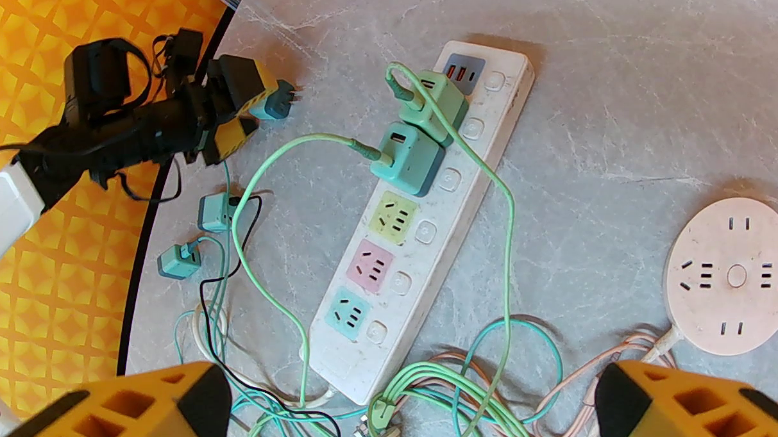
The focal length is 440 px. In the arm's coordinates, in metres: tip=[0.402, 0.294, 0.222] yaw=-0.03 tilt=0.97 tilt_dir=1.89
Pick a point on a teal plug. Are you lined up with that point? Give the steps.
Teal plug: at (408, 158)
Spot straight below the gripper: (546, 350)
Offset right in the picture ≈ -0.069 m
Offset up in the picture ≈ 0.129 m
Picture right, in the arm's axes = (cos(yaw), sin(yaw)) = (cos(-0.03), sin(-0.03)) = (1.000, -0.030)
Picture up, in the arm's axes = (-sin(yaw), cos(yaw)) = (0.030, 1.000)
Move = offset right × picture right + offset up × picture up = -0.069 × (1.000, -0.030) + 0.129 × (0.030, 1.000) = (-0.065, 0.131) m
Target = tip + move = (0.402, 0.294) + (-0.065, 0.131) = (0.337, 0.425) m
Distance to move = √((-0.065)² + 0.131²) = 0.146 m
Lined up (within 0.02 m)? 0.146 ≥ 0.02, so no
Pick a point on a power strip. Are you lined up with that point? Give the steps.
Power strip: at (465, 194)
Spot straight below the gripper: (546, 350)
Offset right in the picture ≈ -0.044 m
Offset up in the picture ≈ 0.114 m
Picture right, in the arm's axes = (cos(yaw), sin(yaw)) = (cos(-0.03), sin(-0.03)) = (1.000, -0.030)
Picture up, in the arm's axes = (-sin(yaw), cos(yaw)) = (0.030, 1.000)
Move = offset right × picture right + offset up × picture up = -0.044 × (1.000, -0.030) + 0.114 × (0.030, 1.000) = (-0.041, 0.115) m
Target = tip + move = (0.402, 0.294) + (-0.041, 0.115) = (0.361, 0.409) m
Distance to move = √((-0.041)² + 0.115²) = 0.122 m
Lined up (within 0.02 m)? 0.122 ≥ 0.02, so no
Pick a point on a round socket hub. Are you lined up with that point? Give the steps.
Round socket hub: at (732, 273)
Spot straight below the gripper: (546, 350)
Offset right in the picture ≈ 0.130 m
Offset up in the picture ≈ 0.027 m
Picture right, in the arm's axes = (cos(yaw), sin(yaw)) = (cos(-0.03), sin(-0.03)) = (1.000, -0.030)
Picture up, in the arm's axes = (-sin(yaw), cos(yaw)) = (0.030, 1.000)
Move = offset right × picture right + offset up × picture up = 0.130 × (1.000, -0.030) + 0.027 × (0.030, 1.000) = (0.131, 0.023) m
Target = tip + move = (0.402, 0.294) + (0.131, 0.023) = (0.533, 0.317) m
Distance to move = √(0.131² + 0.023²) = 0.133 m
Lined up (within 0.02 m)? 0.133 ≥ 0.02, so no
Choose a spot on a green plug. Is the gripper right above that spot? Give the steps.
Green plug: at (437, 94)
Spot straight below the gripper: (546, 350)
Offset right in the picture ≈ -0.044 m
Offset up in the picture ≈ 0.170 m
Picture right, in the arm's axes = (cos(yaw), sin(yaw)) = (cos(-0.03), sin(-0.03)) = (1.000, -0.030)
Picture up, in the arm's axes = (-sin(yaw), cos(yaw)) = (0.030, 1.000)
Move = offset right × picture right + offset up × picture up = -0.044 × (1.000, -0.030) + 0.170 × (0.030, 1.000) = (-0.039, 0.171) m
Target = tip + move = (0.402, 0.294) + (-0.039, 0.171) = (0.363, 0.465) m
Distance to move = √((-0.039)² + 0.171²) = 0.175 m
Lined up (within 0.02 m)? 0.175 ≥ 0.02, so no
